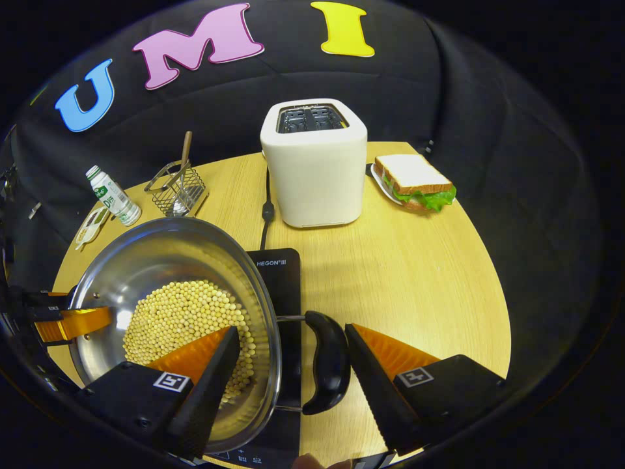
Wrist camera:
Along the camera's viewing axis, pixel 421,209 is 29 cm out.
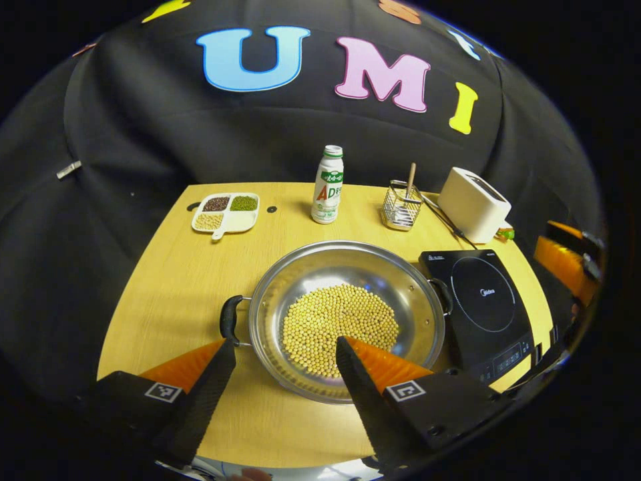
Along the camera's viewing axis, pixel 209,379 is 7 cm out.
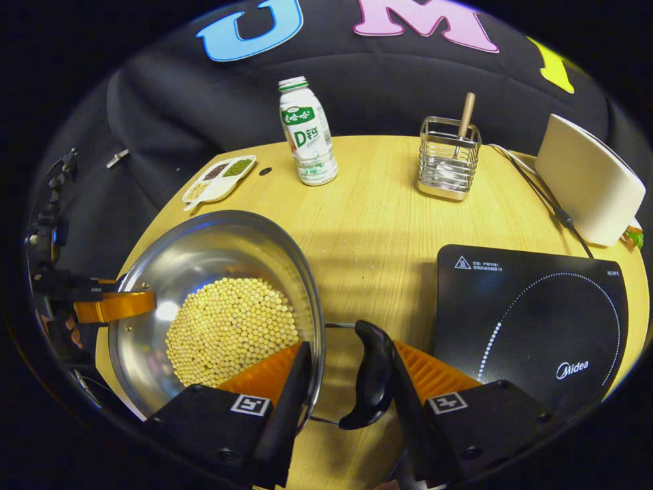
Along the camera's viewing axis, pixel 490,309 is 12 cm out.
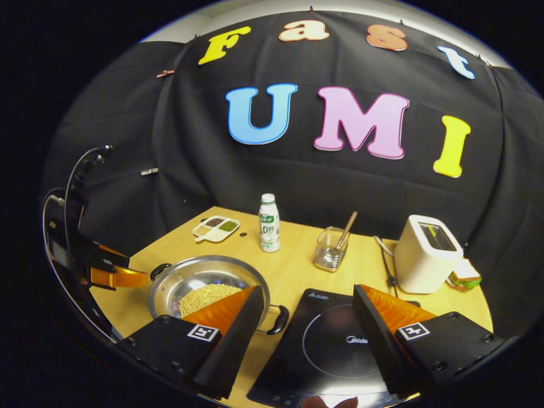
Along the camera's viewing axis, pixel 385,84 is 51 cm out.
